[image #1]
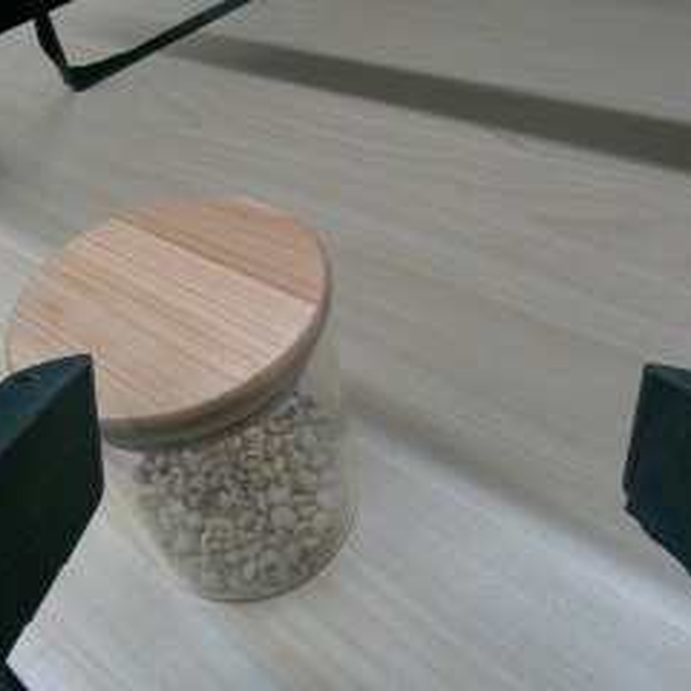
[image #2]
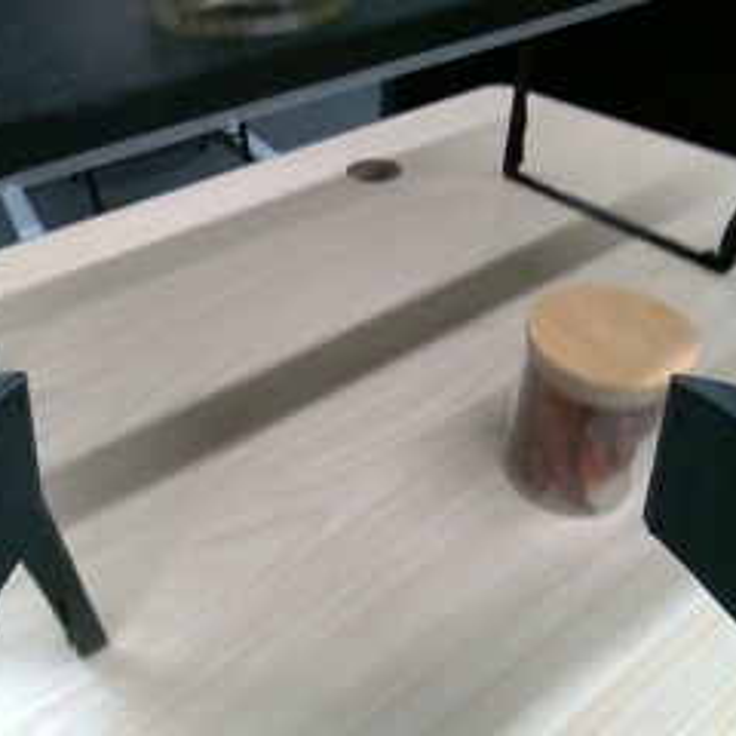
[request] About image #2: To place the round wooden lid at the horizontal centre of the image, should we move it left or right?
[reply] left
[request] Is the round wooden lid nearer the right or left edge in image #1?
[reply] left
